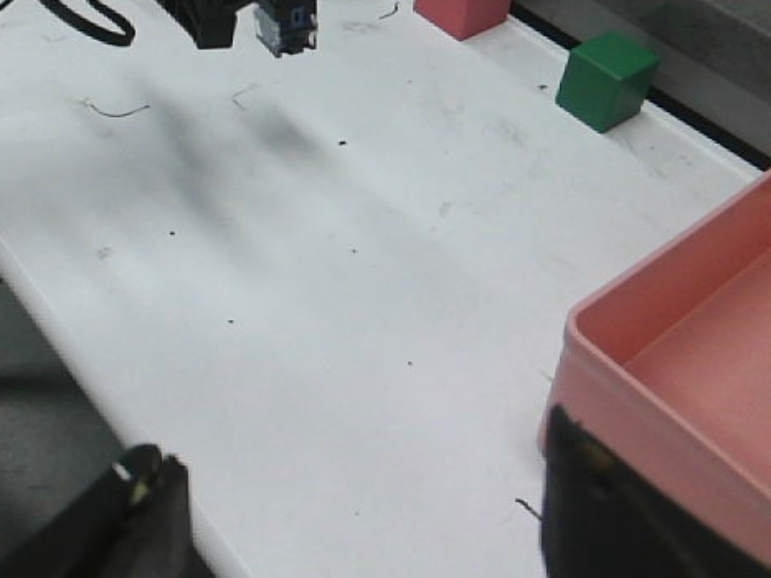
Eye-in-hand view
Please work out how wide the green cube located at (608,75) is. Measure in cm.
6.4
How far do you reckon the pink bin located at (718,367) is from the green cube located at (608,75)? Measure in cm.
23.1
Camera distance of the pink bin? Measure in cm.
48.0
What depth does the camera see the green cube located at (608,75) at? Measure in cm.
59.4
